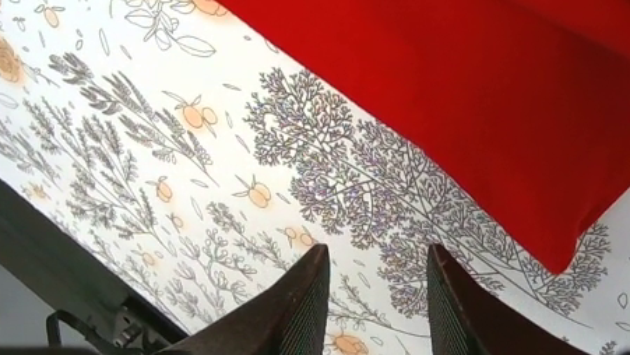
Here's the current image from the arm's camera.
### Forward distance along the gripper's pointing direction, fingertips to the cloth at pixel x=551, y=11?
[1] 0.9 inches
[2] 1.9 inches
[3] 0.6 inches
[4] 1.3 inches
[2] 1.9 inches

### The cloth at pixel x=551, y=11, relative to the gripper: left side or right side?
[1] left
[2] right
[2] right

